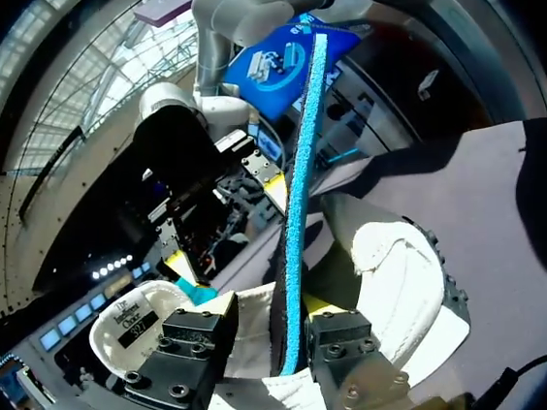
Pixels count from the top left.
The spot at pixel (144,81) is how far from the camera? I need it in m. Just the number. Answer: 3.647
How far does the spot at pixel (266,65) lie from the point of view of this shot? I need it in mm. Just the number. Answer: 1337
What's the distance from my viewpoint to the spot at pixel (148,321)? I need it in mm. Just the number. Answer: 105
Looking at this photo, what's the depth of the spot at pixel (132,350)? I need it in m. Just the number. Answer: 0.088
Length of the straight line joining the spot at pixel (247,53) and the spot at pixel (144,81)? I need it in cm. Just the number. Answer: 420.5
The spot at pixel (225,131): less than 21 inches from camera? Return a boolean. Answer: true
